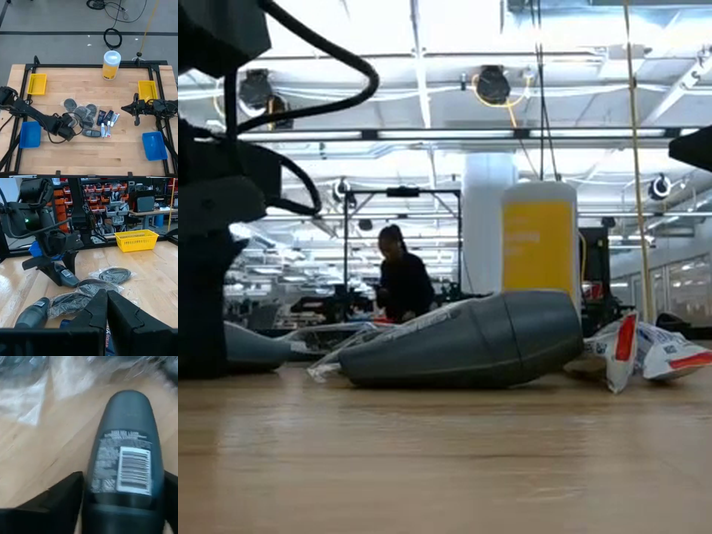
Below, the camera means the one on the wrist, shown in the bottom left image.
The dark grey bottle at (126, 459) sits 3.2 cm from the gripper's fingertips.
